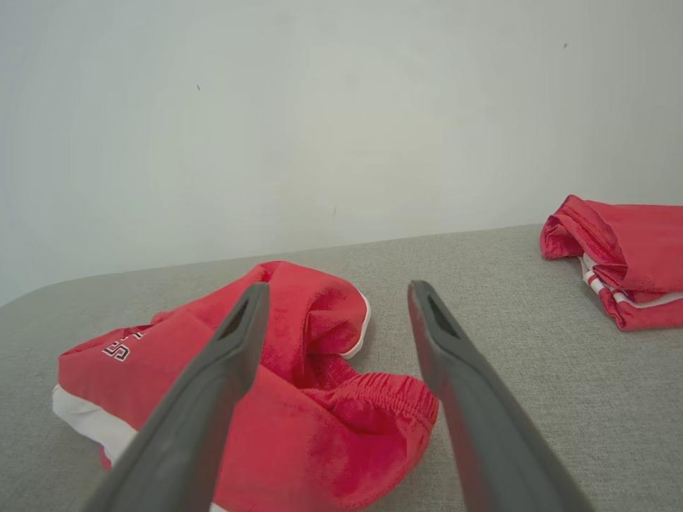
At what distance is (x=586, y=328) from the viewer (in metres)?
0.24

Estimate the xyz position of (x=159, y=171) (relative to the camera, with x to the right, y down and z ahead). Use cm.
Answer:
(-34.6, -16.0, 67.8)

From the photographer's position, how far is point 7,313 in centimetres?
50.6

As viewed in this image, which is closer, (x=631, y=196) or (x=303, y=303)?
(x=303, y=303)

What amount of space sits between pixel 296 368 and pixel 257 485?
5.9 cm

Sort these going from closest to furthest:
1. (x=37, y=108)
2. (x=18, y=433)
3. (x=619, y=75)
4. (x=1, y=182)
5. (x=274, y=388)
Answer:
(x=274, y=388) < (x=18, y=433) < (x=619, y=75) < (x=37, y=108) < (x=1, y=182)

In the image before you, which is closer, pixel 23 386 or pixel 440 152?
pixel 23 386

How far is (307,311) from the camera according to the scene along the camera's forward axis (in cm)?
21.0

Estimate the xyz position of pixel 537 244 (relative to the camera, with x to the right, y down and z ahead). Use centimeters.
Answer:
(21.5, -1.2, 37.5)

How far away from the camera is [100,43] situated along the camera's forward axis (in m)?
0.60

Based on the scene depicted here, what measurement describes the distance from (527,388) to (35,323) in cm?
55.6

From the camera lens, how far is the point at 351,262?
1.368ft

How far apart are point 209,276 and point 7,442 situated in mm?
253

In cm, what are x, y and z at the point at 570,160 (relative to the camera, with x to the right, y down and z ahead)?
(37.3, -15.6, 56.3)

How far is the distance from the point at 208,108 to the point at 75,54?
249mm

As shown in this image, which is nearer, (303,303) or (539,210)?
(303,303)

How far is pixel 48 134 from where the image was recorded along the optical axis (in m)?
0.68

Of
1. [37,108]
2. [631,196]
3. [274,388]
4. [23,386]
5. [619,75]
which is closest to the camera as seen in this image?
[274,388]

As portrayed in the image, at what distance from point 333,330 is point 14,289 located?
1.03 metres

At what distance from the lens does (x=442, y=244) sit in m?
0.42

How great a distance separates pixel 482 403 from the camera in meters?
0.07

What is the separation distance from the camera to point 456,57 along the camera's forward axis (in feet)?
1.75

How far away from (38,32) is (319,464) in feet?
2.75
